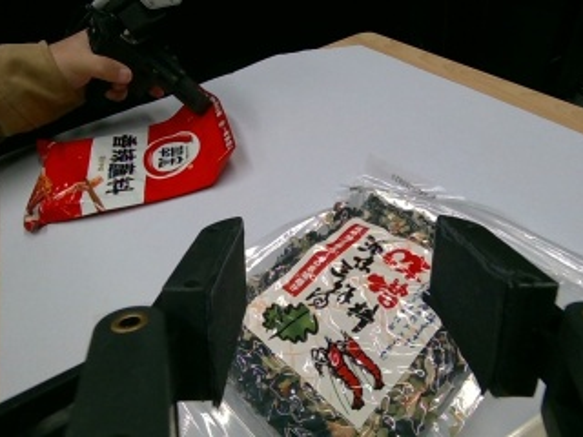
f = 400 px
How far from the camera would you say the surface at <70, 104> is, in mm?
470 mm
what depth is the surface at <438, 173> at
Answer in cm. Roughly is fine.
35 cm
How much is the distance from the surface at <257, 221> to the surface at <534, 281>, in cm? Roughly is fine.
28 cm
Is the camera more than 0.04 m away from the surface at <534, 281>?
Yes
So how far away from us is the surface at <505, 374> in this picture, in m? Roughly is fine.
0.07 m
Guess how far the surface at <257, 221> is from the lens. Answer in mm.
341 mm
